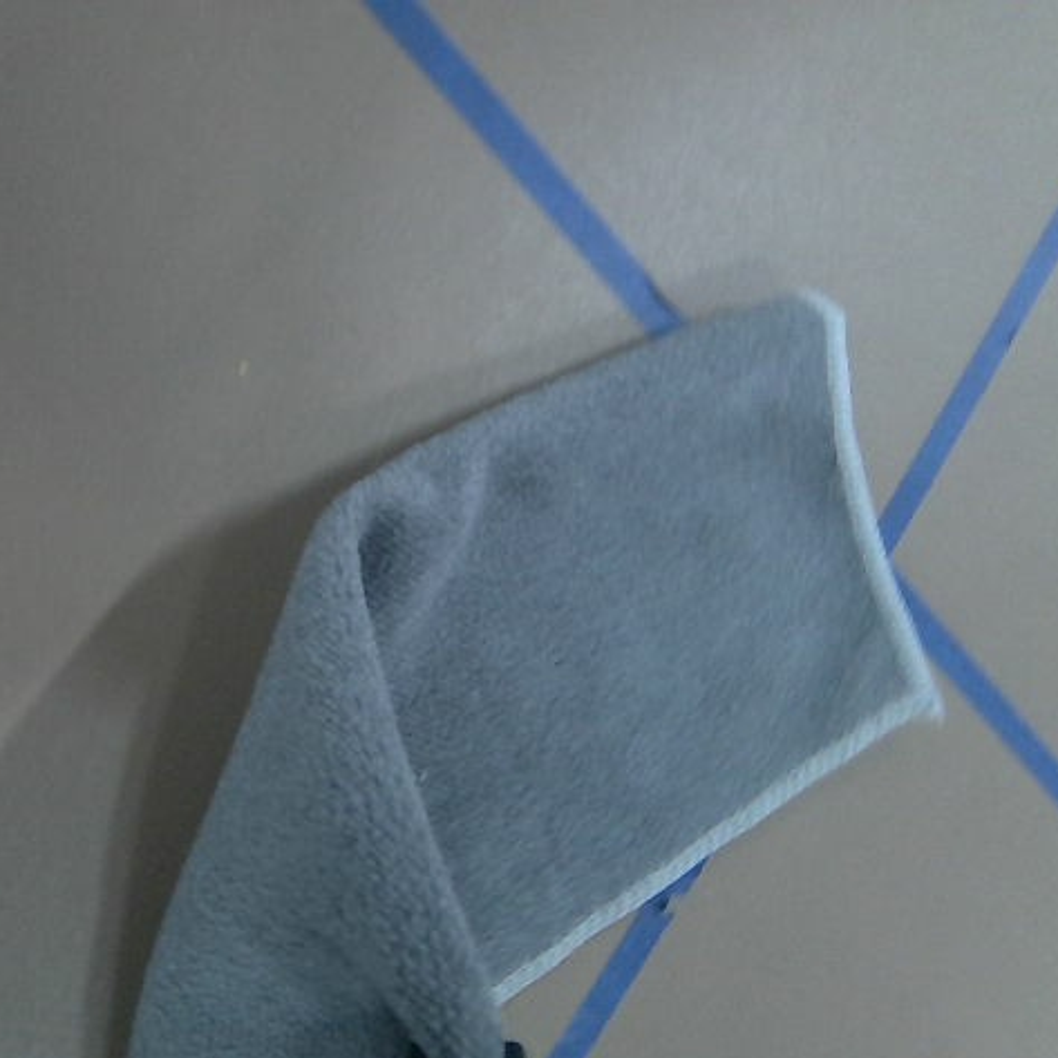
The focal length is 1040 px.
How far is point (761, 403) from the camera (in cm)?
26.0
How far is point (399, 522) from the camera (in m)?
0.22
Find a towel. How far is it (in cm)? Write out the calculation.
Location: (589, 627)
Opposite edges: (137, 1013), (851, 430)
Apparent span = sqrt((851 - 137)^2 + (1013 - 430)^2) = 922 px
True span: about 21.9 cm
Distance = focal length * true span / apparent span = 1040 * 21.9 / 922 = 24.7 cm
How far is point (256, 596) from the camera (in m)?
0.21
